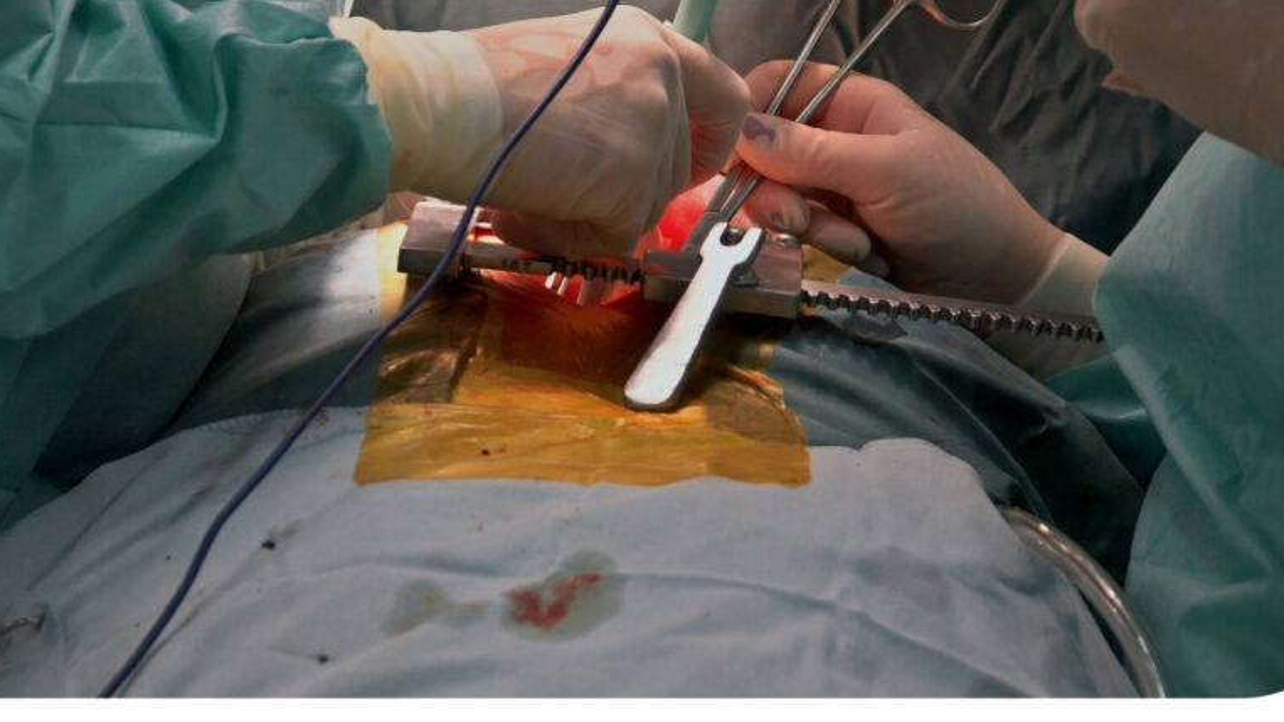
Which is nearer in depth, point (1247, 293) or point (923, 369)?
Options: point (1247, 293) | point (923, 369)
point (1247, 293)

Estimate the distance from the camera to the white latex glove located at (574, 142).
Options: 1.15 m | 2.41 m
1.15 m

From the camera, how far is point (1274, 581)?
Options: 1.01 m | 0.61 m
1.01 m

Tell me how far into the scene point (377, 441) sits, measured from the camera.
Options: 1.05 m | 3.00 m | 0.62 m | 1.78 m
1.05 m

Say how far point (923, 369) is from the white latex glove located at (574, 142).
Options: 0.23 m | 0.49 m
0.23 m

